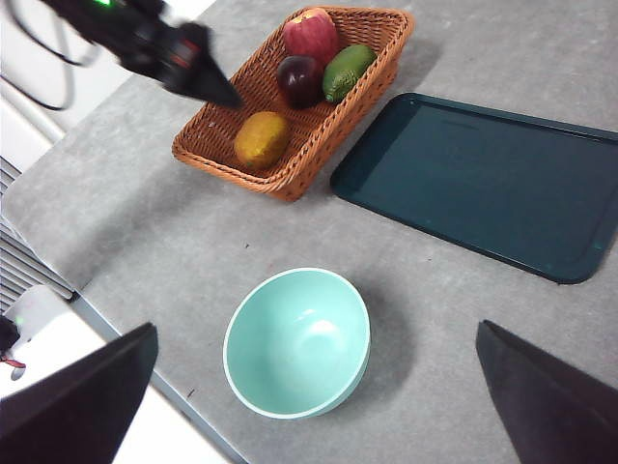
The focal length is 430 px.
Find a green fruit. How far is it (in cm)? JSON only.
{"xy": [346, 68], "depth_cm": 49.9}
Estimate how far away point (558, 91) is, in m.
0.457
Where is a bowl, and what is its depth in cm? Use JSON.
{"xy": [296, 335], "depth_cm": 38.8}
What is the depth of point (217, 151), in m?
0.551
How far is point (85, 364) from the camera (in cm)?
9.6
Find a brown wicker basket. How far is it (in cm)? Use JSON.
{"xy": [205, 142], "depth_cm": 54.0}
